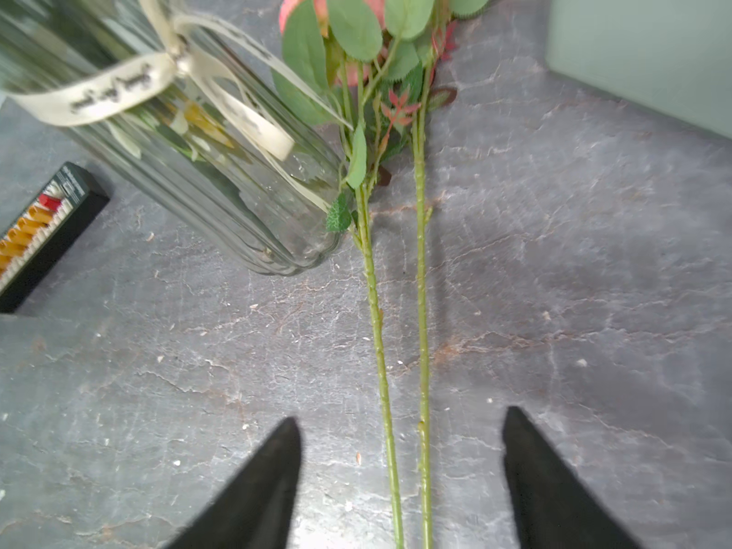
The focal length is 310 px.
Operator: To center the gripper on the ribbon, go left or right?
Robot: left
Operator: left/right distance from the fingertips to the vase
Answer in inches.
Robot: left 3.2
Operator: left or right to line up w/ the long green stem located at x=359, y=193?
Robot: left
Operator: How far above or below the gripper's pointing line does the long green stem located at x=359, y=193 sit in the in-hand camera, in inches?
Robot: up 1.5
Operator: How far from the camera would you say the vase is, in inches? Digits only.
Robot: 6.8
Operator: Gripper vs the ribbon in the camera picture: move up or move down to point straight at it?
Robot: up
